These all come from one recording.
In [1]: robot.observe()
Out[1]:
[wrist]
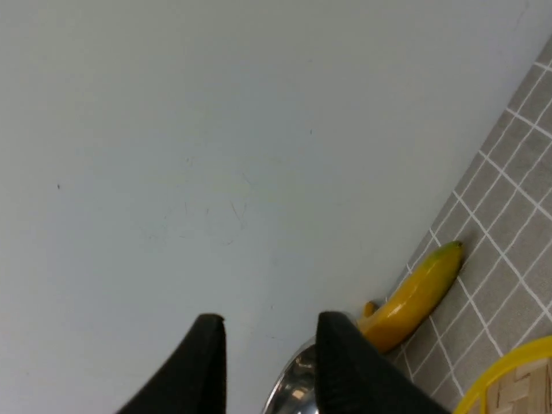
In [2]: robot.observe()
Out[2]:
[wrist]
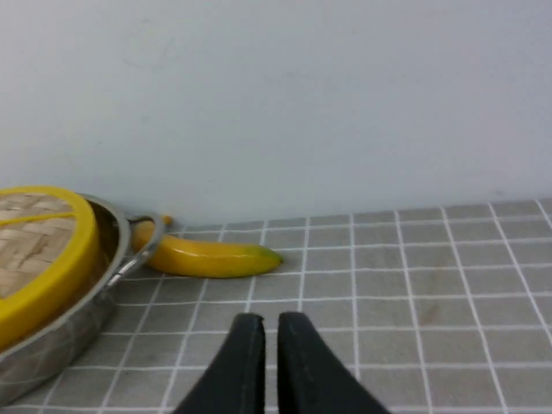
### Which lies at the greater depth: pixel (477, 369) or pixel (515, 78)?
pixel (515, 78)

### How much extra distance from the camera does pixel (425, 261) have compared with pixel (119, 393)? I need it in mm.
approximately 101 mm

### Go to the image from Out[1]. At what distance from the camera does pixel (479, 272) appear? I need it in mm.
approximately 473 mm

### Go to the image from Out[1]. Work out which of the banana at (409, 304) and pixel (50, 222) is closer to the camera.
the banana at (409, 304)

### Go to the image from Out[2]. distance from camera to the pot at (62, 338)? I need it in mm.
approximately 389 mm

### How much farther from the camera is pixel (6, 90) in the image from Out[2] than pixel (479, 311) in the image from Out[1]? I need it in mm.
98 mm

